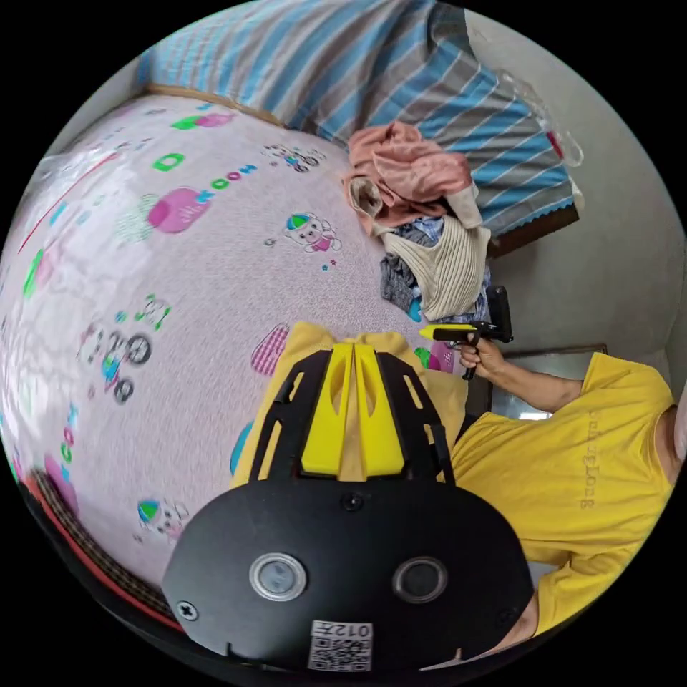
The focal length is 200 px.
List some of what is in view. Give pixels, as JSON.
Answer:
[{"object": "yellow long sleeve", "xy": [308, 343]}, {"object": "bed", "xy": [144, 301]}]

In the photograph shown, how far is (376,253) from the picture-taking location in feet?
1.95

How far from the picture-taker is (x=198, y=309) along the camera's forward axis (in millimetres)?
322

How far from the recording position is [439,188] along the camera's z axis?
1.441ft

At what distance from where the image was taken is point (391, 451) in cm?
6.7

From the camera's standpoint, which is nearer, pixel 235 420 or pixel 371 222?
pixel 235 420

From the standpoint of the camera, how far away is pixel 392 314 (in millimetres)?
577

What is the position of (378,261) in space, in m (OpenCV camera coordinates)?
(0.096, -0.279, 0.593)

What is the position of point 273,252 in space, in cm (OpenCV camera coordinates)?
(-17.5, -23.0, 42.1)

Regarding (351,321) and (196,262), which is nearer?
(196,262)

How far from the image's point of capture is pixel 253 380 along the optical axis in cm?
35.8

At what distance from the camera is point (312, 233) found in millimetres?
487

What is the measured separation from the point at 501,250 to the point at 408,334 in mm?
902

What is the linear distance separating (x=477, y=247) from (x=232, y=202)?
741 mm

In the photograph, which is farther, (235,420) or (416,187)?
(416,187)

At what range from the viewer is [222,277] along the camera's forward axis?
1.162ft

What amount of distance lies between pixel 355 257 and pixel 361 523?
0.59 meters

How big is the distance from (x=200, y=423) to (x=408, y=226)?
2.492 feet
